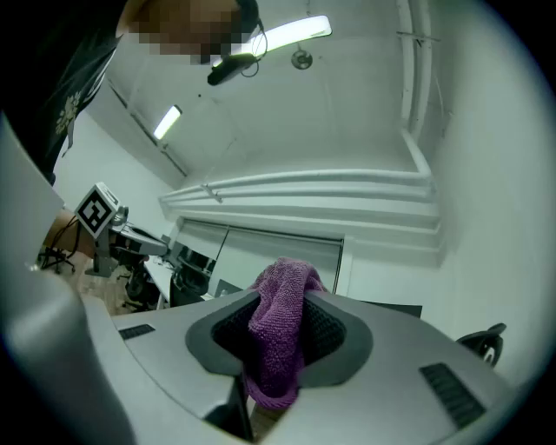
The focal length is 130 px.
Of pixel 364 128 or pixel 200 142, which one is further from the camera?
pixel 200 142

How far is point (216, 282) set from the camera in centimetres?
173.0

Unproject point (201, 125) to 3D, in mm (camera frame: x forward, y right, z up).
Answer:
(2045, -1617, 1949)

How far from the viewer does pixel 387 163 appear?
1.357 meters

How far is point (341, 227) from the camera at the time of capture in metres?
1.275

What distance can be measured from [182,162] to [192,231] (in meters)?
2.191

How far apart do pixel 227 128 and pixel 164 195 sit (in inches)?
84.72

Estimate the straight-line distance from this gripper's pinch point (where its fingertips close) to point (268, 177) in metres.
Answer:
1.160

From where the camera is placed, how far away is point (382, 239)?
1.079 metres

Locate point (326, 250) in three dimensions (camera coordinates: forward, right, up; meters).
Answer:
(1.431, 0.511, -0.326)

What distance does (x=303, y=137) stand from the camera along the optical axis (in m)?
1.917

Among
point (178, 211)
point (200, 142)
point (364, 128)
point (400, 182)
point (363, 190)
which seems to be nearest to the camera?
point (400, 182)

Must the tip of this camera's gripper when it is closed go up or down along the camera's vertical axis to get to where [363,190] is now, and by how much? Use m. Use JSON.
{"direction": "up", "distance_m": 0.312}

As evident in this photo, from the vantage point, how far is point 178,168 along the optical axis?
3.032m

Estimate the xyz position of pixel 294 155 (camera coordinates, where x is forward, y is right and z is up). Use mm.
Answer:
(2031, 226, 1114)

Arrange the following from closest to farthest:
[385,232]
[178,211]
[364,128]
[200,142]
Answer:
1. [385,232]
2. [364,128]
3. [200,142]
4. [178,211]

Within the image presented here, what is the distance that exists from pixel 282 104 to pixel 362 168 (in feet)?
4.794

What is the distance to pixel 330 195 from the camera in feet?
3.654

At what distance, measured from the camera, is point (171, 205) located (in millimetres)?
2873

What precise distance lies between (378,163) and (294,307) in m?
2.013

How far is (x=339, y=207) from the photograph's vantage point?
127.2 cm

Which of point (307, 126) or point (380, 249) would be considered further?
point (307, 126)

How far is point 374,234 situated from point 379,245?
0.396 feet

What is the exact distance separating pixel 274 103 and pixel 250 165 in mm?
1146

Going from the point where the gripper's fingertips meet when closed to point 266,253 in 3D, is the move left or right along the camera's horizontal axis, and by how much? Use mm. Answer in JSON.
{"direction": "left", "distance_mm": 191}

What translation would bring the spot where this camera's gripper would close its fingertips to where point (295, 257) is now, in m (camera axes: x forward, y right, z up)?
(1.414, 0.179, -0.370)
